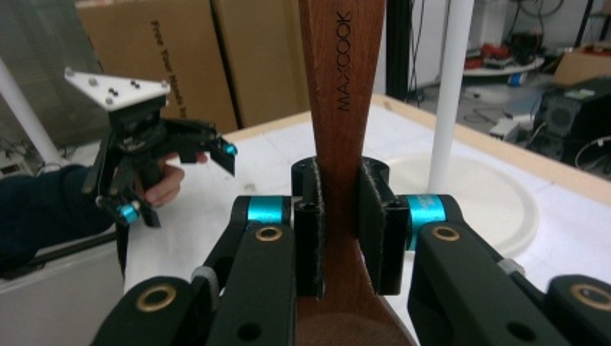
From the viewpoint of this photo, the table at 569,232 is 0.31 meters away.
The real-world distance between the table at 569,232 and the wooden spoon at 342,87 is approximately 0.36 meters.
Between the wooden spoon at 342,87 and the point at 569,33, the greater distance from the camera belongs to the point at 569,33.
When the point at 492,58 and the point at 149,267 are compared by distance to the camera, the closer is the point at 149,267.
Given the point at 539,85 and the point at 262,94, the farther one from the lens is the point at 539,85.
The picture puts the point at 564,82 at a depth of 2.05 meters.
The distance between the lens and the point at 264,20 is 1.69 meters.
